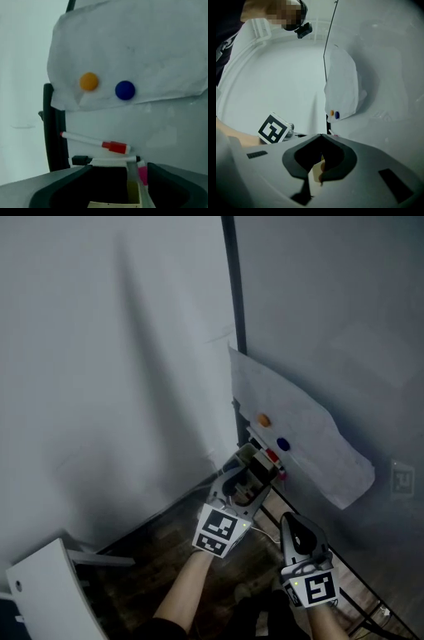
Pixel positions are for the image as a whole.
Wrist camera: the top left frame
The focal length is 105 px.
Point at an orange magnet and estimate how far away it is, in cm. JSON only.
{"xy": [89, 81], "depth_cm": 15.8}
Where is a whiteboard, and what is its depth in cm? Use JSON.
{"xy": [185, 136], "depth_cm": 15.0}
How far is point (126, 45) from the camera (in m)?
0.151
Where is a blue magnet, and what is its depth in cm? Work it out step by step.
Location: (125, 90)
Endpoints: (115, 90), (135, 90)
Size in pixels = 135 - 115 = 20 px
Real size ≈ 3.0 cm
Distance = focal length · real size / size in pixels = 105 · 3.0 / 20 = 15.8 cm
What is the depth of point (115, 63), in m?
0.157
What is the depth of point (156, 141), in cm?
15.5
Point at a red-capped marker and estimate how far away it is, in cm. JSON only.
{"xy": [99, 143], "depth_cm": 16.1}
